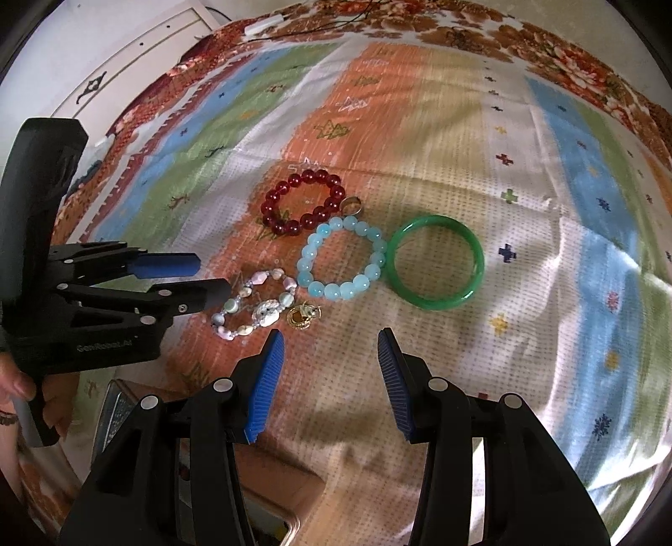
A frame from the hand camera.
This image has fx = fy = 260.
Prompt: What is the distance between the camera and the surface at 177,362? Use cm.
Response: around 17.6 cm

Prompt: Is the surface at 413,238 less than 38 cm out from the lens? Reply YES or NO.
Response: YES

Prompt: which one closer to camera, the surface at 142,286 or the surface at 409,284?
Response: the surface at 409,284

